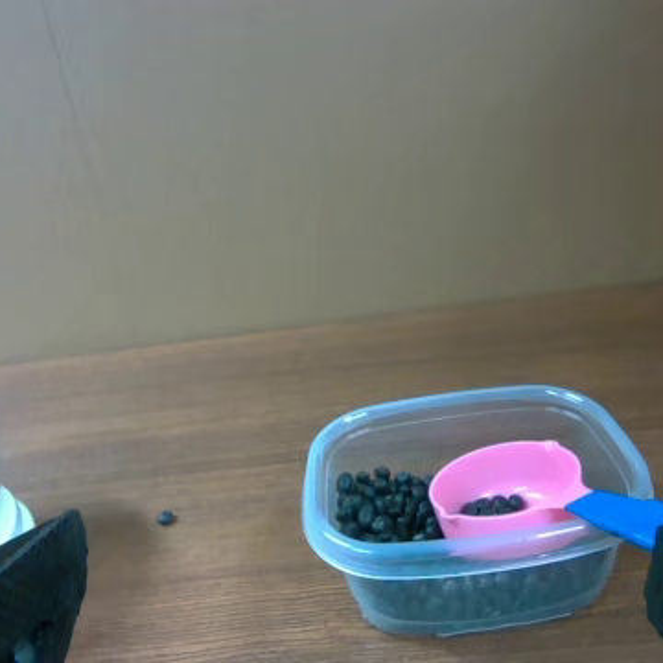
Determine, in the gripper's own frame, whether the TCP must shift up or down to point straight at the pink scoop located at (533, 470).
down
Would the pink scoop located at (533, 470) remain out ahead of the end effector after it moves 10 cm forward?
Yep
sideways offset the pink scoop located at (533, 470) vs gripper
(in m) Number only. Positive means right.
0.082
